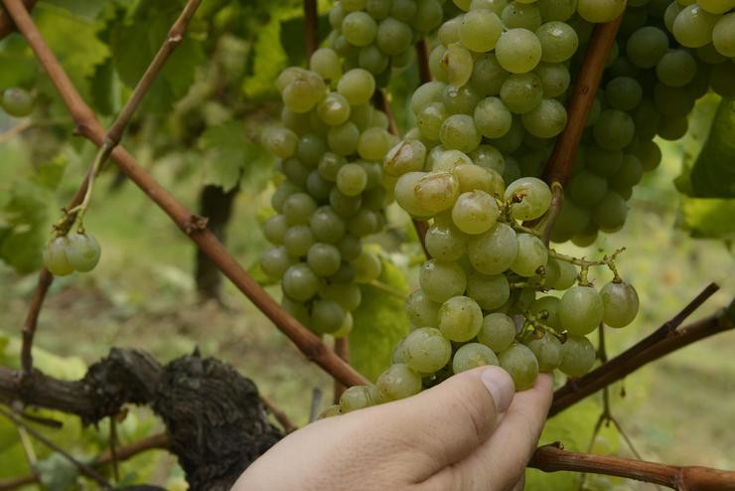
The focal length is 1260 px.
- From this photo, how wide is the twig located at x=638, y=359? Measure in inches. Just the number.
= 0.3
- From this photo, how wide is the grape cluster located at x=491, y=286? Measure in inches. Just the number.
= 2.6
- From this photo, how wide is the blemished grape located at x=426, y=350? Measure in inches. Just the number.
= 0.6
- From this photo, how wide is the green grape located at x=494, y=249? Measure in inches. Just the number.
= 0.6
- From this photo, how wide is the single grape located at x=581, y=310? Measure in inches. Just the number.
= 0.5
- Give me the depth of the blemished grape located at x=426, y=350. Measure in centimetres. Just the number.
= 37.5
